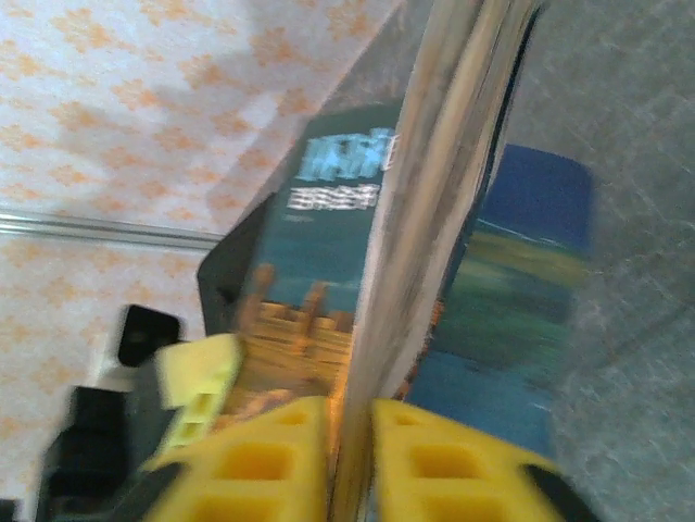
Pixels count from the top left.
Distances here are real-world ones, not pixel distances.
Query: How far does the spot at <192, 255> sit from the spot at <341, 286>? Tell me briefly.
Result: Close to 78.1 centimeters.
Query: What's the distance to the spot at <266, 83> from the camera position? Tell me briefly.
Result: Approximately 54.9 centimeters.
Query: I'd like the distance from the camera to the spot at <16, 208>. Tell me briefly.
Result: 71.2 centimeters.
